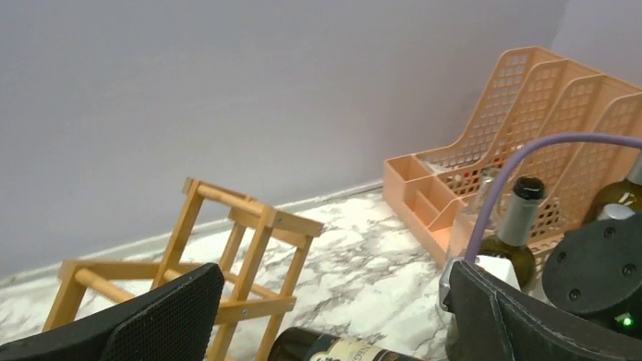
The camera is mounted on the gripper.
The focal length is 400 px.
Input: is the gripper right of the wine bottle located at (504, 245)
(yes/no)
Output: No
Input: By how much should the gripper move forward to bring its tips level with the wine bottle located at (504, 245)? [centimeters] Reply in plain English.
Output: The approach depth from the fingertips to the wine bottle located at (504, 245) is about 16.4 cm.
